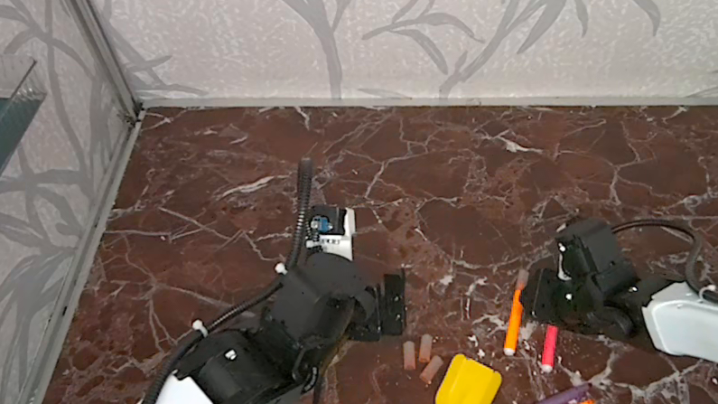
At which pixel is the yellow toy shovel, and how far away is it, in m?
(467, 394), 0.882 m
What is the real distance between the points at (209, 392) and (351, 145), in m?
0.691
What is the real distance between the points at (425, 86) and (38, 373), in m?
0.782
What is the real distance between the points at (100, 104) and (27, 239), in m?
0.310
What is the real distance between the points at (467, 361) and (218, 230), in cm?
45.0
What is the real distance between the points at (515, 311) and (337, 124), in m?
0.480
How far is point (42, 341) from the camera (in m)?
0.996
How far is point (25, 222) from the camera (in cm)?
97.1
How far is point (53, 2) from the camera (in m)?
1.035
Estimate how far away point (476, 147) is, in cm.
117.7
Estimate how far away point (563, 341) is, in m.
0.943
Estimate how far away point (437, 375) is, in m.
0.901
